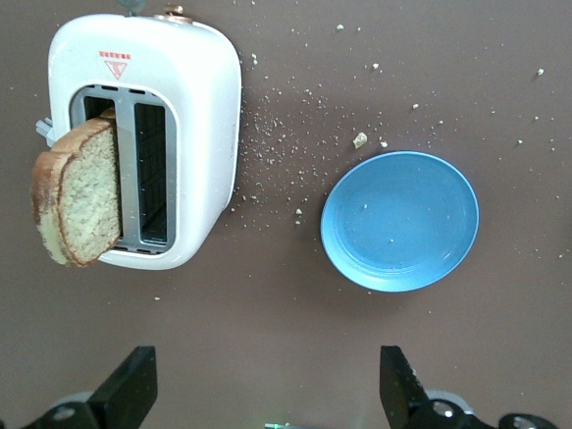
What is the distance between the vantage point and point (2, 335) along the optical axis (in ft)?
2.071

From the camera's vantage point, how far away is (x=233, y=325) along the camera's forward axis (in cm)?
59.3

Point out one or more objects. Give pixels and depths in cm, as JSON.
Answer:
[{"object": "toaster", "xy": [207, 136], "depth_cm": 32.5}]

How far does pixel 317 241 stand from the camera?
1.715 ft

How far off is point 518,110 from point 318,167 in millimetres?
243

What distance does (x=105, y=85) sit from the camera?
0.301m

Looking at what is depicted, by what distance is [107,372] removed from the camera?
25.74 inches

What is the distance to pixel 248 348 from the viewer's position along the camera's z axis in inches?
24.02

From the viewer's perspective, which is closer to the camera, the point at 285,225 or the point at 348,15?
the point at 348,15

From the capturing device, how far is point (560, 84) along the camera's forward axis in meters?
0.420

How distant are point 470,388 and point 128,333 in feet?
1.854

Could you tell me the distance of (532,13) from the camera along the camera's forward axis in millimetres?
393

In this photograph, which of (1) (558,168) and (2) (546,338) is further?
(2) (546,338)

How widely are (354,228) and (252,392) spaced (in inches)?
13.97

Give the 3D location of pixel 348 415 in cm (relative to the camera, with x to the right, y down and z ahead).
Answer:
(11.0, 35.2, 66.4)

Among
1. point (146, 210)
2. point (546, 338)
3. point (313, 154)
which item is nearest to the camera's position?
point (146, 210)

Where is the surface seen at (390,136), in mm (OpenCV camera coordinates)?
(126, -94, 457)

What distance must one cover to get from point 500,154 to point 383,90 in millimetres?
167
